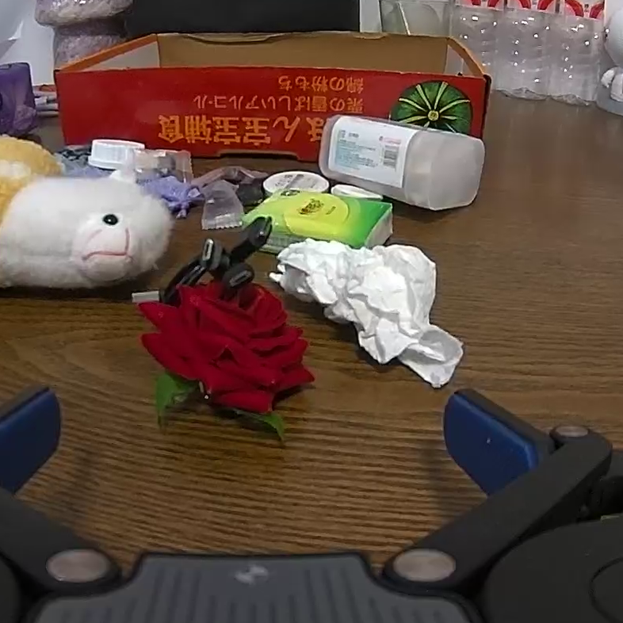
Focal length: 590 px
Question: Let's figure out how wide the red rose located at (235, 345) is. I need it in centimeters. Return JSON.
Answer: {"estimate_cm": 4.3}

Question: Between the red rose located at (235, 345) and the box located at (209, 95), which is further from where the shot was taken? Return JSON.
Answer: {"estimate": "box"}

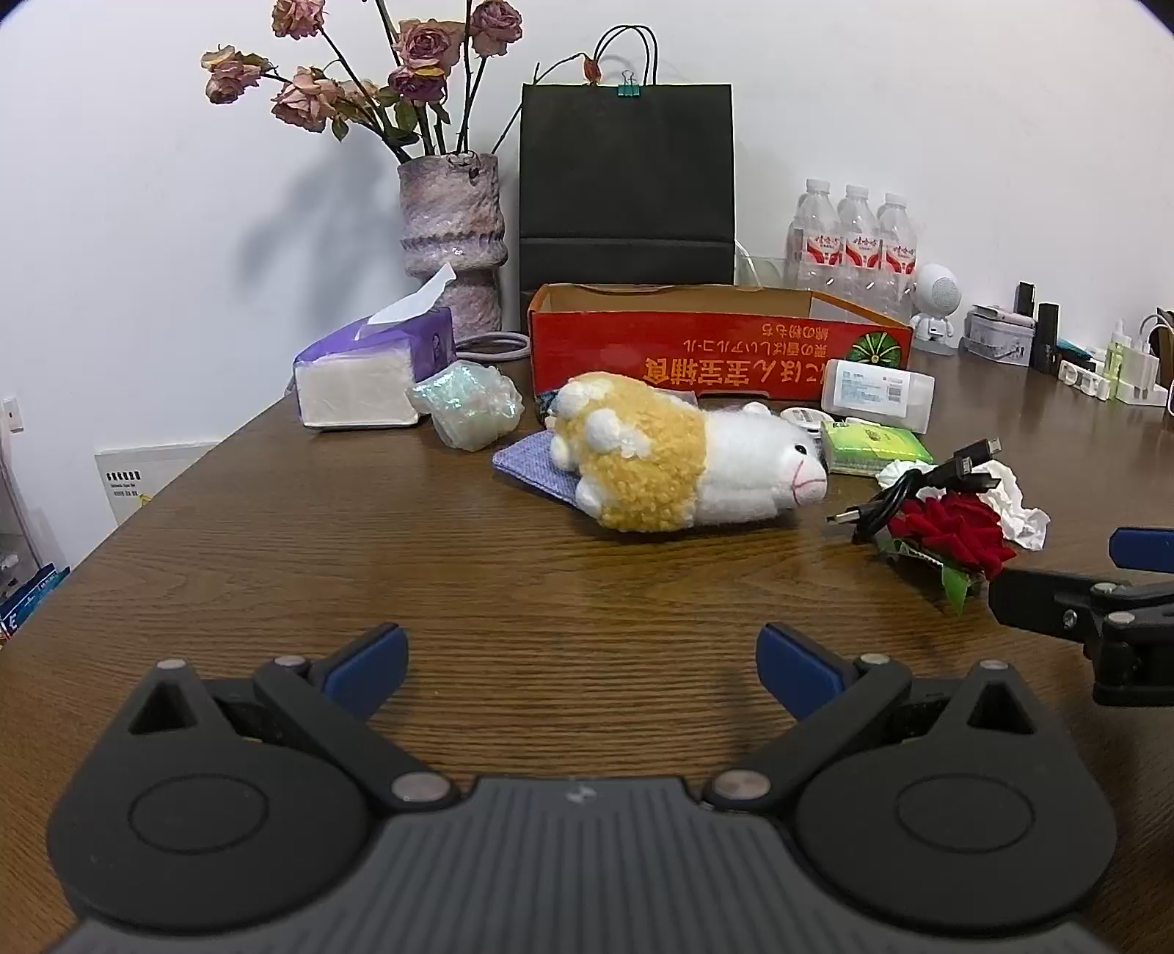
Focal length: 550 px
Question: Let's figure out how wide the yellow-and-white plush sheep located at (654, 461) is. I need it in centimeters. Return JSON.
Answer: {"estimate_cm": 5.4}

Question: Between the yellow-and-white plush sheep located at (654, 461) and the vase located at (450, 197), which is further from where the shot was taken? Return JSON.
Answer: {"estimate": "vase"}

